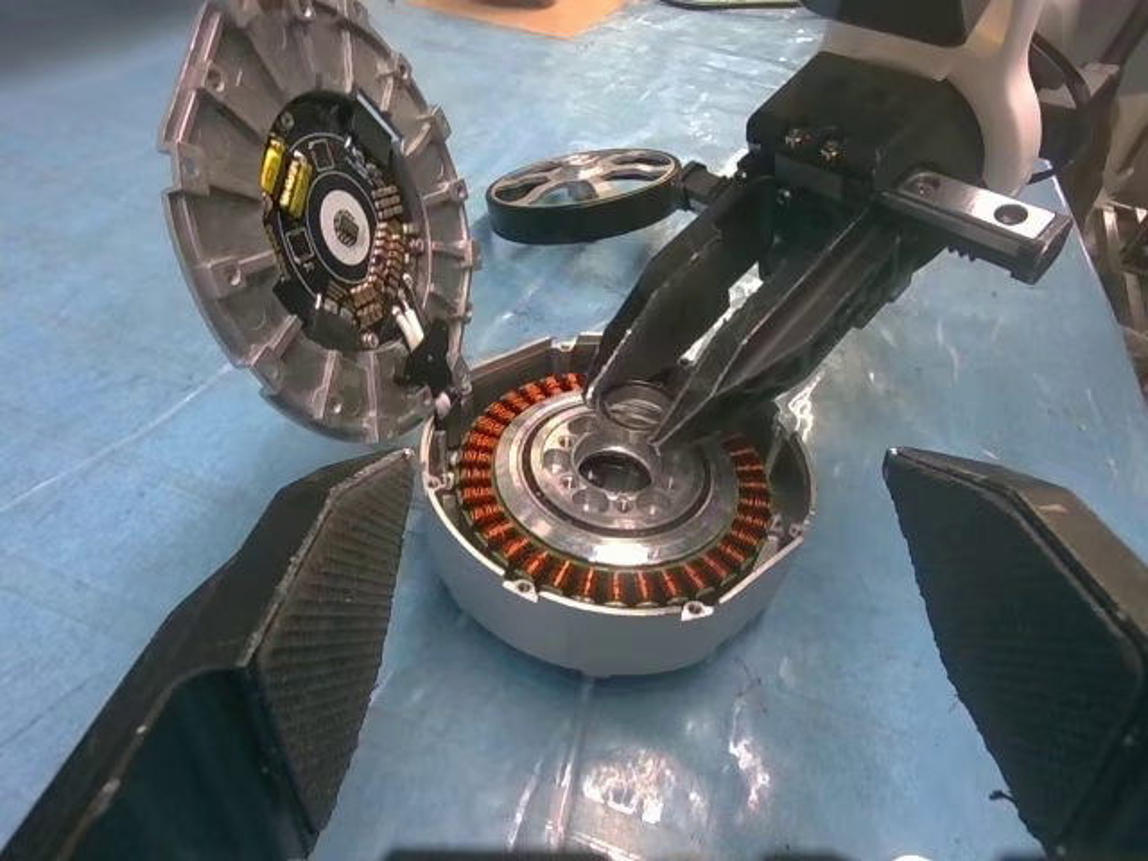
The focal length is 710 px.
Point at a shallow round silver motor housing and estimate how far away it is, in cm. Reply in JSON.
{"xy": [596, 635], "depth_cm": 13.5}
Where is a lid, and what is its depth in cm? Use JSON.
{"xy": [316, 196], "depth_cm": 13.5}
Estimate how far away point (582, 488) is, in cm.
15.6
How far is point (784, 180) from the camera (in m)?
0.17
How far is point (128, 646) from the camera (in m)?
0.15
